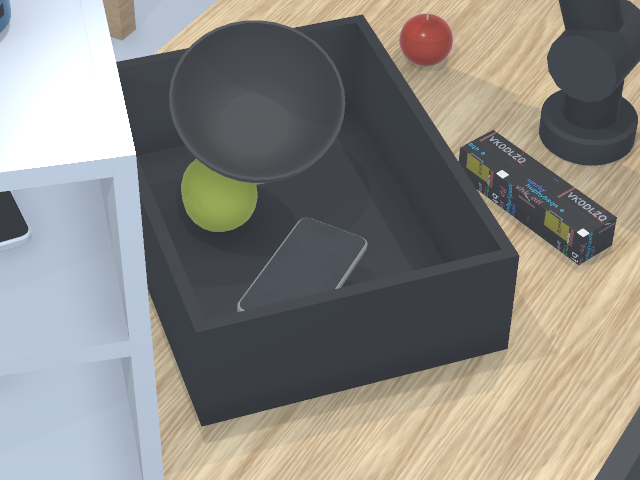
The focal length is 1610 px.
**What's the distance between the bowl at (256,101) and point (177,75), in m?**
0.10

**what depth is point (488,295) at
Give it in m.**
1.46

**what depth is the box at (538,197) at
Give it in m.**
1.62

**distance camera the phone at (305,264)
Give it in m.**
1.52

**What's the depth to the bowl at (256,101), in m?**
1.62

